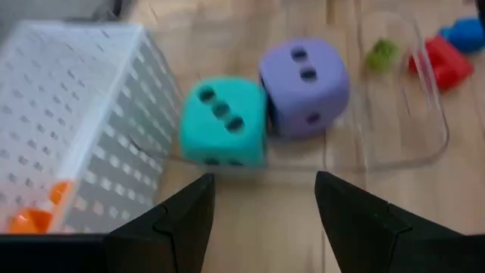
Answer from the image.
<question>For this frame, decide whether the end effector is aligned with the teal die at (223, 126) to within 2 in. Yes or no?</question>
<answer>yes</answer>
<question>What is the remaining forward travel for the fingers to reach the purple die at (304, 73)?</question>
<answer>Around 6.1 in forward.</answer>
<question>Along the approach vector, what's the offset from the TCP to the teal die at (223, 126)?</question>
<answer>Around 4.7 in forward.</answer>
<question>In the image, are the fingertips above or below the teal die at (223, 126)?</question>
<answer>The fingertips appear below the teal die at (223, 126) in the image.</answer>
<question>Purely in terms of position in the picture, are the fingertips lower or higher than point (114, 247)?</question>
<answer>In the picture, the fingertips appear higher than point (114, 247).</answer>
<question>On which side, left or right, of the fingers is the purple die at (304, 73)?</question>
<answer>Right for the purple die at (304, 73).</answer>
